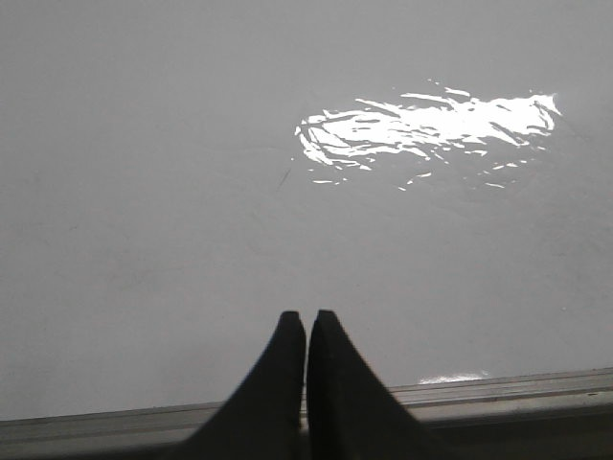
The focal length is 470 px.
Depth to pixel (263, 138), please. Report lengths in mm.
300 millimeters
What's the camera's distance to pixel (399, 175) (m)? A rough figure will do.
0.29 meters
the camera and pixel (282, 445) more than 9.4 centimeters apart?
No
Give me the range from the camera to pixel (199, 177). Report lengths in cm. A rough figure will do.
29 centimeters
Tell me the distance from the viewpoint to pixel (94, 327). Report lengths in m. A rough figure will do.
0.26 meters
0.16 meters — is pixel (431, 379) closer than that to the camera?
No
